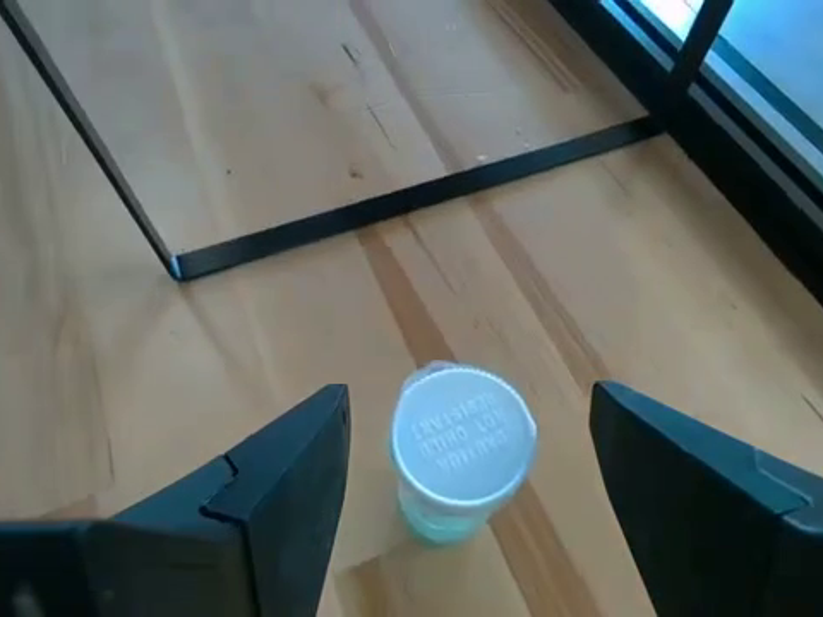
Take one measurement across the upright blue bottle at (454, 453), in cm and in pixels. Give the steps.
Real span: about 2.5 cm
Edge pixels: (391, 453), (535, 453)
Span in pixels = 535 - 391 = 144 px
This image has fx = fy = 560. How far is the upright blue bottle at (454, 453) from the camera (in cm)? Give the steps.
Distance from the camera = focal length * real span / span in pixels = 560 * 2.5 / 144 = 9.7 cm
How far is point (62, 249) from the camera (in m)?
0.188
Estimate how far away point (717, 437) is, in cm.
8.0
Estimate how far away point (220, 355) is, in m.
0.171
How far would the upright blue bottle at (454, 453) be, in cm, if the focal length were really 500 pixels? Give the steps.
Distance from the camera = focal length * real span / span in pixels = 500 * 2.5 / 144 = 8.7 cm
